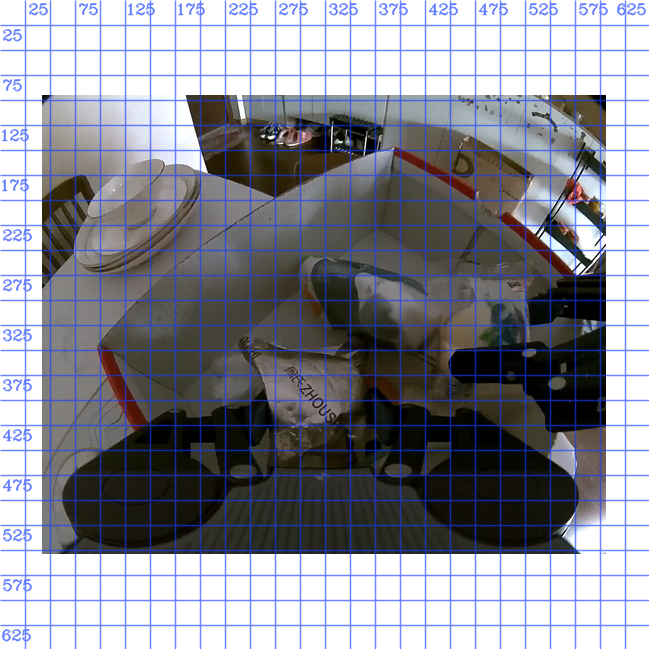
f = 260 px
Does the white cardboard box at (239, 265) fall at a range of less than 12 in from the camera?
yes
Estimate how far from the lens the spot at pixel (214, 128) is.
about 80.6 in
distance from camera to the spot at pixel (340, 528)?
about 1.6 in
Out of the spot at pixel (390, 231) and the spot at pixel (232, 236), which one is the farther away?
the spot at pixel (390, 231)
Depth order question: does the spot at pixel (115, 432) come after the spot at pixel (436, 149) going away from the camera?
no
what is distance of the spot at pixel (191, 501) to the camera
about 1.8 in
